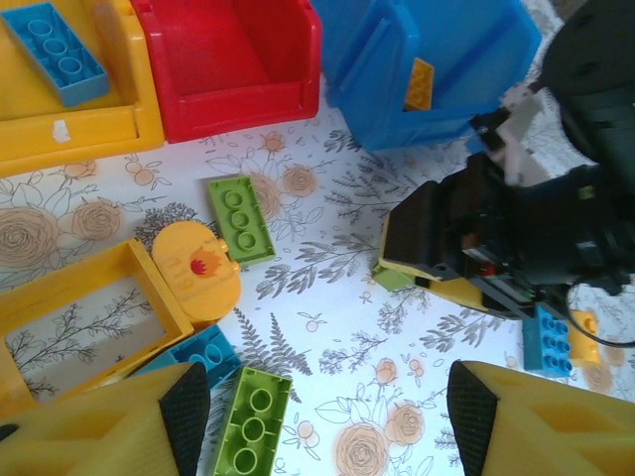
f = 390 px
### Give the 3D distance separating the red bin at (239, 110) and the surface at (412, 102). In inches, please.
~6.8 inches

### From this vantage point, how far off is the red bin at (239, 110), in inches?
~10.6 inches

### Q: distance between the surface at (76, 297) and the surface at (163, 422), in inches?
~7.6 inches

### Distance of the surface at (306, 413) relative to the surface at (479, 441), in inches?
~7.7 inches

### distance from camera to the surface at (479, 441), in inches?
~3.0 inches

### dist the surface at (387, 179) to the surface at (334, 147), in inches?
~2.2 inches

